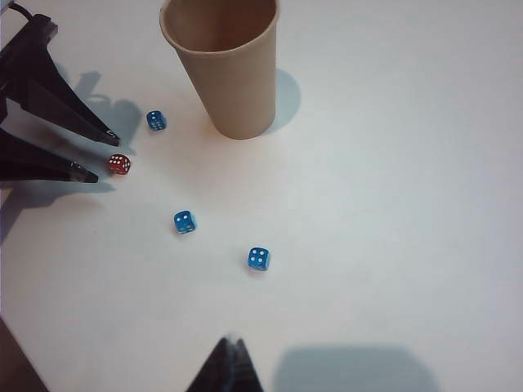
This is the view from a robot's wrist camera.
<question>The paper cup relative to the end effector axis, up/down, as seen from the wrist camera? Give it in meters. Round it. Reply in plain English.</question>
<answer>Viewed through the wrist-mounted camera, the paper cup is displaced vertically from the gripper's boresight by 0.04 metres up.</answer>
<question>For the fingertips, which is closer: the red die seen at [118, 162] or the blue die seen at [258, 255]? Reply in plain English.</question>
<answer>Between the red die seen at [118, 162] and the blue die seen at [258, 255], the closer to the fingers is the blue die.</answer>
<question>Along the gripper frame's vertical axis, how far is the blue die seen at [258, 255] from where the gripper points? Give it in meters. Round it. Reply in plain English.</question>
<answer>The gripper's vertical error to the blue die seen at [258, 255], expressed in its own frame, is 0.07 metres down.</answer>
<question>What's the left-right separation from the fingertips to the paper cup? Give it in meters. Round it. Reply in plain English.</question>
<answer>The TCP must translate sideways to align with the paper cup, by 0.03 metres left.</answer>
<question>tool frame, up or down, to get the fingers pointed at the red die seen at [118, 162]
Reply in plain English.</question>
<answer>In the end effector's frame, pointing straight at the red die seen at [118, 162] requires the gripper to move down.</answer>
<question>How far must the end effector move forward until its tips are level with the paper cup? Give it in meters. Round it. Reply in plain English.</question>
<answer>Along where the gripper points, the separation between its tips and the paper cup is 0.23 metres.</answer>
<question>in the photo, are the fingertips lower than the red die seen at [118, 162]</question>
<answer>Yes.</answer>
